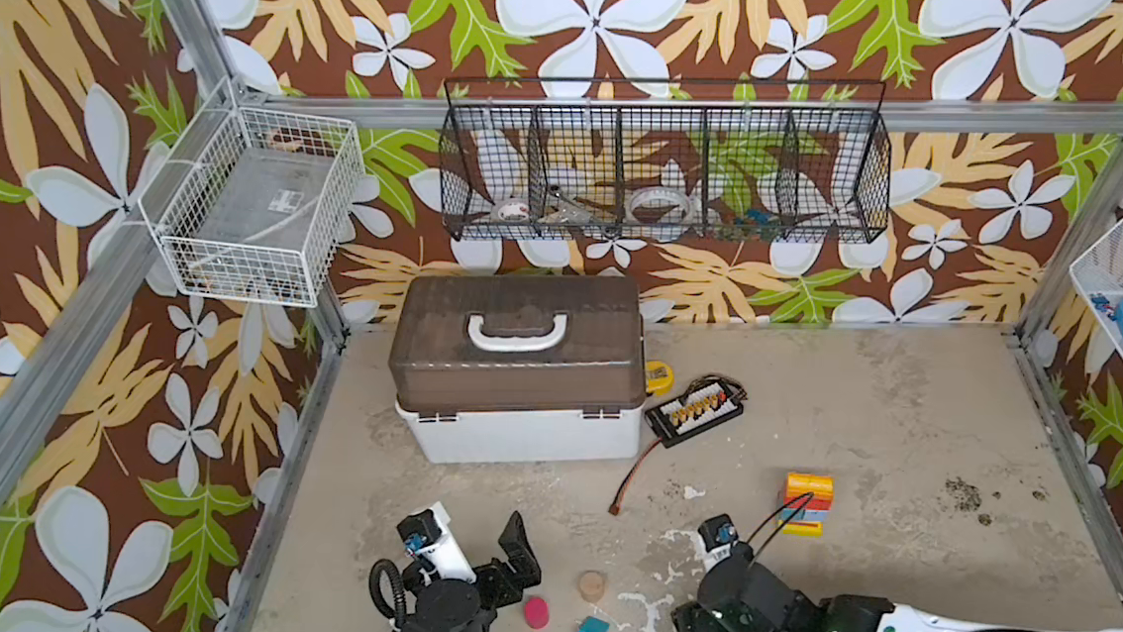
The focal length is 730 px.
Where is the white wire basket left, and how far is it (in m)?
(254, 207), 0.869 m
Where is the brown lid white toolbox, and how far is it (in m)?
(525, 368), 0.891 m
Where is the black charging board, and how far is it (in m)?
(710, 400), 1.110 m
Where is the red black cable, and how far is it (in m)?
(617, 506), 1.012 m
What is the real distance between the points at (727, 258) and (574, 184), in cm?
28.3
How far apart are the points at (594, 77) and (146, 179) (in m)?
0.529
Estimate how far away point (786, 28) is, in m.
0.875
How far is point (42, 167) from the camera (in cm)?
65.1
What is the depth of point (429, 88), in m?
0.938
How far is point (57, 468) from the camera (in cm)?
67.0
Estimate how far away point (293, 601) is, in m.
0.935
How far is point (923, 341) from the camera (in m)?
1.221
